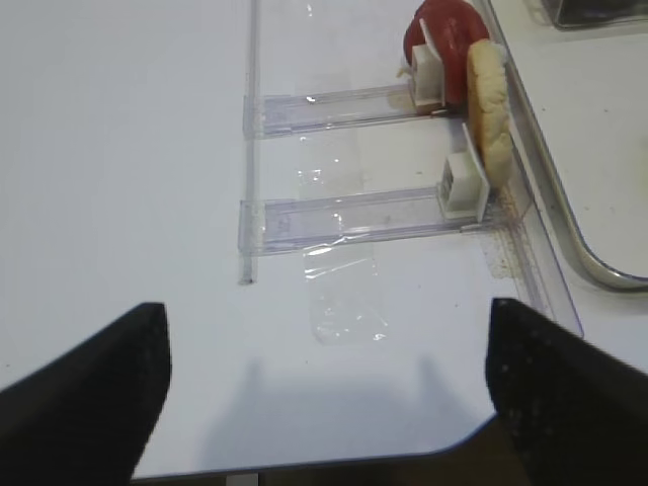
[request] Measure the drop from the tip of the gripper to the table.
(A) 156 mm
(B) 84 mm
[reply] A
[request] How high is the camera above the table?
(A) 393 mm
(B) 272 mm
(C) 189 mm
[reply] B
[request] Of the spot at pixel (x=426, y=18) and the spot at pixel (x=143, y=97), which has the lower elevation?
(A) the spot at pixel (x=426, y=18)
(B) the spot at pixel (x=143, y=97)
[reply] B
